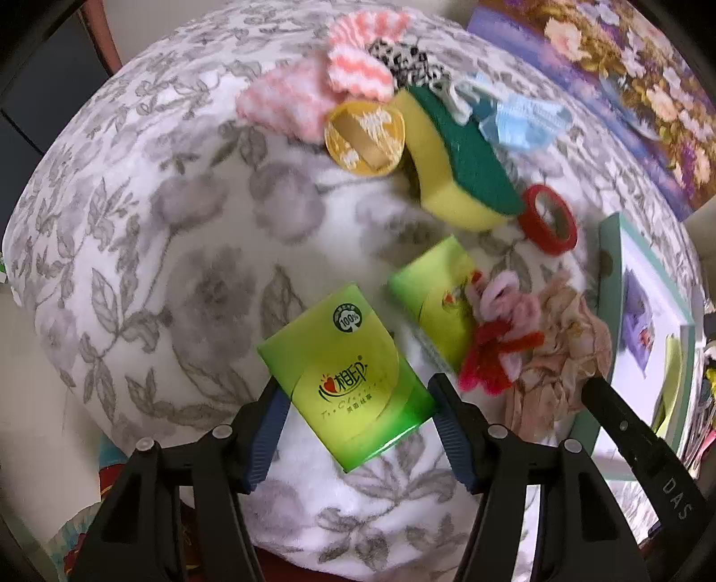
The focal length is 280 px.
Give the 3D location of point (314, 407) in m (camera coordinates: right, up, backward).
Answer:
(-0.016, -0.037, -0.097)

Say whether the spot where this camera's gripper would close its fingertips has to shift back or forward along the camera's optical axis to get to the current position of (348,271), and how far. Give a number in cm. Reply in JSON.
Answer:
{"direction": "forward", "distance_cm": 2.3}

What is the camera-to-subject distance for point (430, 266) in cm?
13.4

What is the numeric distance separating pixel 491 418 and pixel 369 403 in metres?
0.096

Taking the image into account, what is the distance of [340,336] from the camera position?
102mm

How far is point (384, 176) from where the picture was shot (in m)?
0.167

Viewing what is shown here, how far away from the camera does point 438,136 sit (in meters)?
0.124

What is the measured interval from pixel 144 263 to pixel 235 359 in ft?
0.312

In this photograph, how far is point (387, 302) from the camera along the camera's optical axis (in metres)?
0.152

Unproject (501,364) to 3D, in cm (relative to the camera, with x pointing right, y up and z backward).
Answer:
(6.4, -2.5, -10.8)

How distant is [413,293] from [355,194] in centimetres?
7.7

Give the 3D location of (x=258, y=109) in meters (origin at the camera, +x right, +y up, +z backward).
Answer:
(-0.071, 0.143, -0.153)

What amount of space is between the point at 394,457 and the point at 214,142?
248 millimetres

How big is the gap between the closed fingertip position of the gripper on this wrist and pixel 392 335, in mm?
34

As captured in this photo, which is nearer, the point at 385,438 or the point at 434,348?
the point at 385,438

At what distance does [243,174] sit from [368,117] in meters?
0.090

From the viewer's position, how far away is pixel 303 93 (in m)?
0.137

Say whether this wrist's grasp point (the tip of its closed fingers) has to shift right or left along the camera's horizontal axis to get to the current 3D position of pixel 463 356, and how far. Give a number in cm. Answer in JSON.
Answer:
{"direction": "right", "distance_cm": 5.3}

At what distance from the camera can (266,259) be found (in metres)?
0.150

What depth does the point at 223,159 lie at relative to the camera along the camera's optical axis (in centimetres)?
16.0

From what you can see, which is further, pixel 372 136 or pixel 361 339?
pixel 372 136

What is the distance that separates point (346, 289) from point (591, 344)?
13.0 centimetres

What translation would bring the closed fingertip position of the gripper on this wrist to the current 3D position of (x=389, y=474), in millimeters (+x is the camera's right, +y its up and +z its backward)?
(18, -59, -3)

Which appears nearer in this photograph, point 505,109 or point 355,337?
point 355,337

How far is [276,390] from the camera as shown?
0.102 meters
